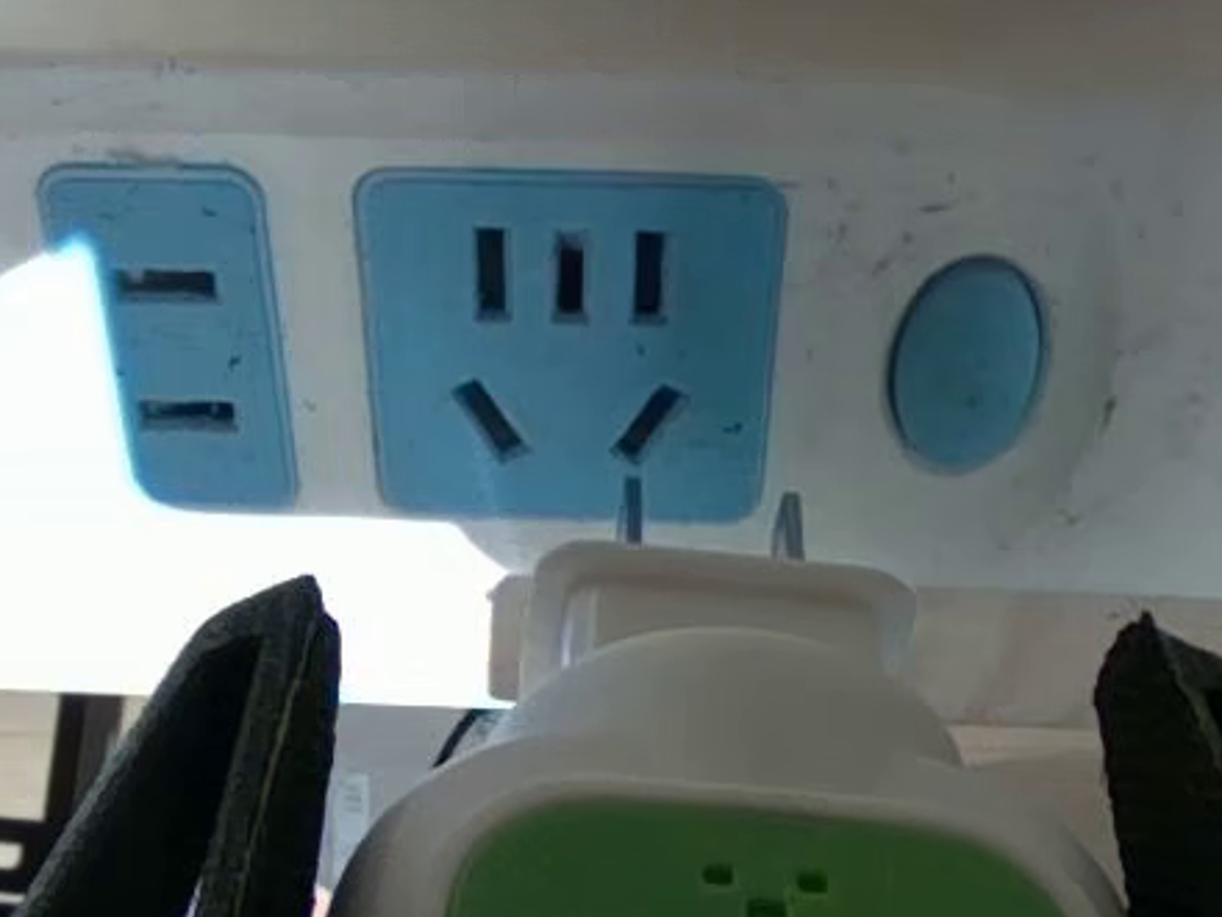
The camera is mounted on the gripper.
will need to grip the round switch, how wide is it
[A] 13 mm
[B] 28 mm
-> A
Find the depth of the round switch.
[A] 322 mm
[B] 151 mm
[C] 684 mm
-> B
